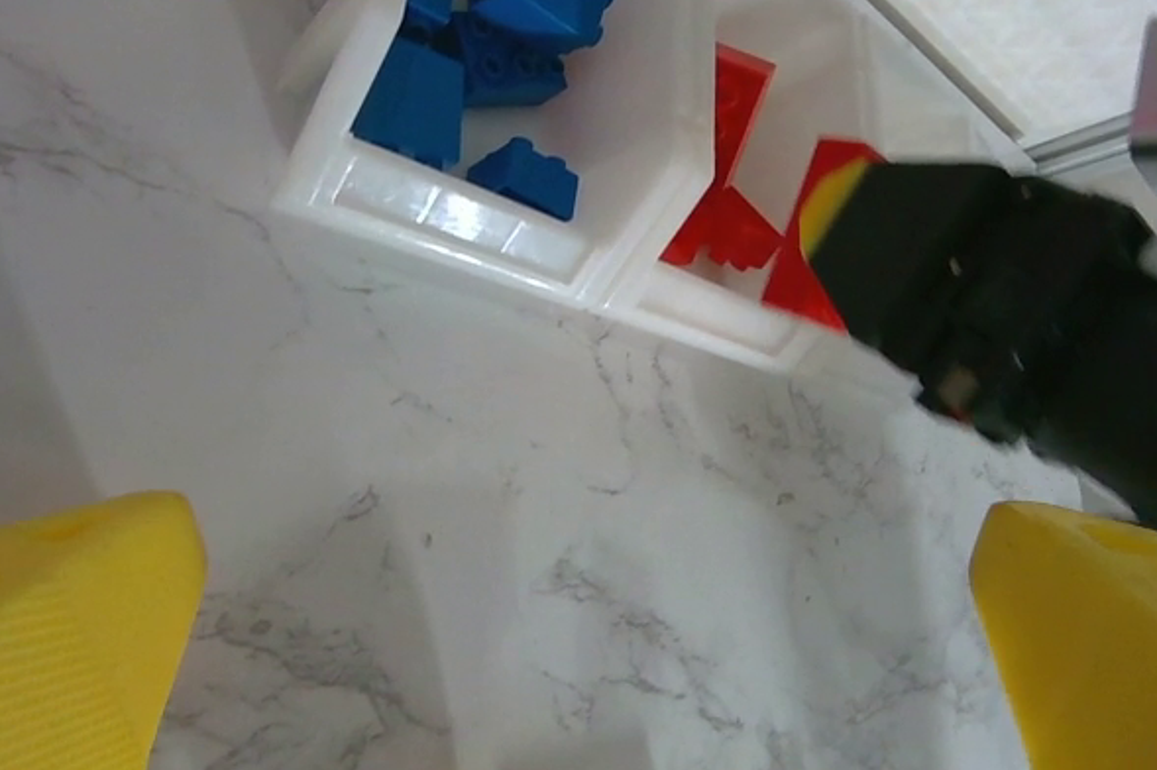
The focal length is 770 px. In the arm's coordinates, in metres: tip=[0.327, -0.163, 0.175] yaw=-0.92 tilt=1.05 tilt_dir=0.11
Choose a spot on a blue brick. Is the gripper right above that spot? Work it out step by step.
Blue brick: at (509, 73)
Where the gripper would land: (197, 541)
Gap right in the image ~ 0.078 m
Gap up in the image ~ 0.174 m
Image right, in the arm's axes = (cos(yaw), sin(yaw)) = (cos(-0.92), sin(-0.92)) = (0.606, -0.796)
Image up, in the arm's axes = (-sin(yaw), cos(yaw)) = (0.796, 0.606)
Move = gap right * image right + gap up * image up = 0.078 * (0.606, -0.796) + 0.174 * (0.796, 0.606) = (0.186, 0.043) m
Goal = tip + move = (0.327, -0.163) + (0.186, 0.043) = (0.513, -0.120) m
Distance to move = sqrt(0.186**2 + 0.043**2) = 0.191 m
Lined up (within 0.02 m)? 0.191 >= 0.02, so no
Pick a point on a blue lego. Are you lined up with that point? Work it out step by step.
Blue lego: at (531, 177)
Where the gripper would land: (197, 541)
Gap right in the image ~ 0.083 m
Gap up in the image ~ 0.128 m
Image right, in the arm's axes = (cos(yaw), sin(yaw)) = (cos(-0.92), sin(-0.92)) = (0.606, -0.796)
Image up, in the arm's axes = (-sin(yaw), cos(yaw)) = (0.796, 0.606)
Move = gap right * image right + gap up * image up = 0.083 * (0.606, -0.796) + 0.128 * (0.796, 0.606) = (0.152, 0.011) m
Goal = tip + move = (0.327, -0.163) + (0.152, 0.011) = (0.479, -0.152) m
Distance to move = sqrt(0.152**2 + 0.011**2) = 0.152 m
Lined up (within 0.02 m)? 0.152 >= 0.02, so no
